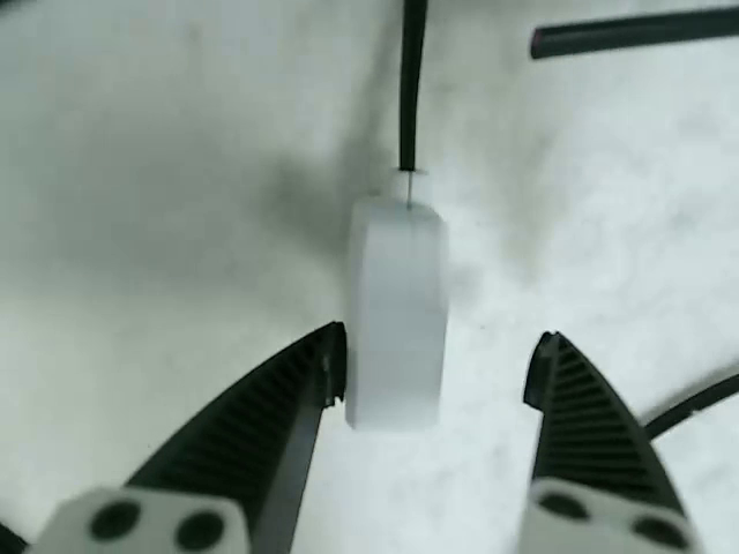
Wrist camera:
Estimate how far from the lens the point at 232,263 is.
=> Approx. 0.134 m
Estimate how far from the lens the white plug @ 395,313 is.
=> Approx. 0.117 m
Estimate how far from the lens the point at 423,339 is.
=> Approx. 0.119 m
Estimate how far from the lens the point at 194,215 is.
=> Approx. 0.128 m
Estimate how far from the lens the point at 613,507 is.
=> Approx. 0.075 m
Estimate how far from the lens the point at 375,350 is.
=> Approx. 0.119 m
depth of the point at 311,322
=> Approx. 0.143 m
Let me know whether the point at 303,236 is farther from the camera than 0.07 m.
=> Yes
